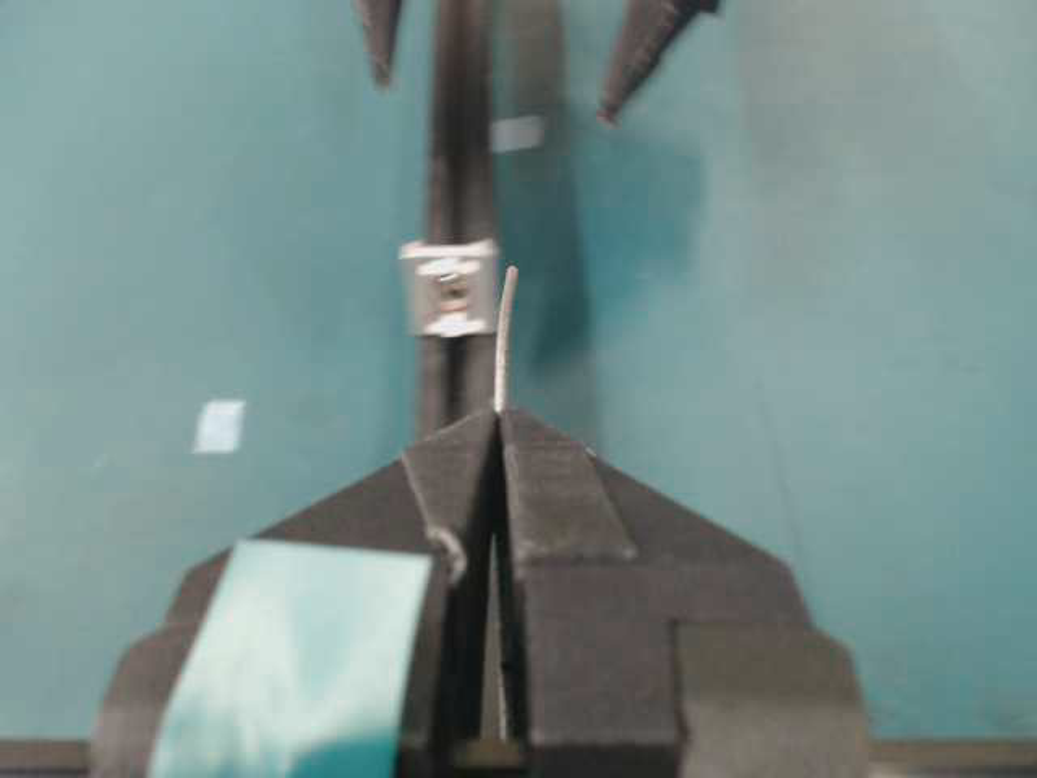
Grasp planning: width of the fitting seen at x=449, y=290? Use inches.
Around 0.8in, I'd say.

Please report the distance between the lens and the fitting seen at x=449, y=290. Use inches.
9.7in, roughly.

